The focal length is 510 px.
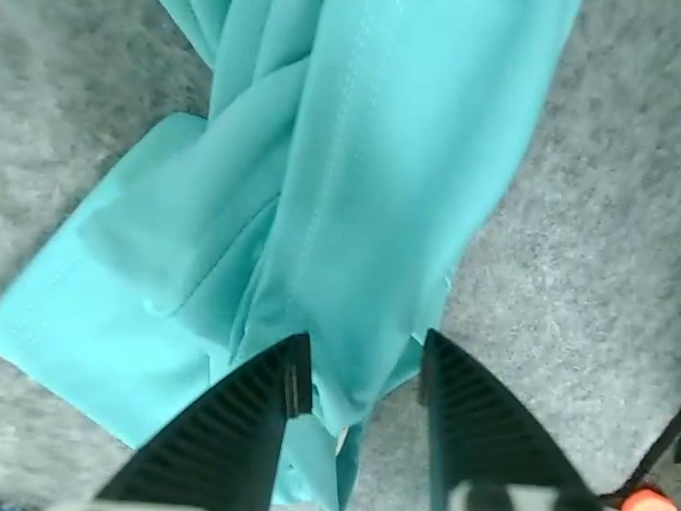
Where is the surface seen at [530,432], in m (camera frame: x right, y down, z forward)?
(0.034, 0.031, 0.092)

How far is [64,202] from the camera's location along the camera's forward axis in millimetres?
170

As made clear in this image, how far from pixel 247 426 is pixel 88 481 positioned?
0.548 feet

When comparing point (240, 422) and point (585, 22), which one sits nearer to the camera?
point (240, 422)

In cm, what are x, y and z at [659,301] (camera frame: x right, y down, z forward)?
(11.9, 1.7, 19.3)

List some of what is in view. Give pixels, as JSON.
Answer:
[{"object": "teal shirt", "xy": [376, 191]}]

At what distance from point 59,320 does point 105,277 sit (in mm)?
24

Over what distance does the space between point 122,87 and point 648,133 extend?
16.4cm

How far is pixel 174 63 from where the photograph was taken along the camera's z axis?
0.153m

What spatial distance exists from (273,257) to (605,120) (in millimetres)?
112

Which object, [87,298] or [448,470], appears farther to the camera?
[87,298]

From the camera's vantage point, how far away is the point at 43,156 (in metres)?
0.163

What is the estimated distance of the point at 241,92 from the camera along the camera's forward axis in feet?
0.469

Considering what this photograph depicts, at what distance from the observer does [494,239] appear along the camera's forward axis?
180 millimetres

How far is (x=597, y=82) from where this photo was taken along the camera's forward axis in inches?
6.25

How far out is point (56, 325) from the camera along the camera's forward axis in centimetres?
18.2

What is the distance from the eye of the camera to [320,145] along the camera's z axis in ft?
0.452

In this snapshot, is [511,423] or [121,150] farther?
[121,150]
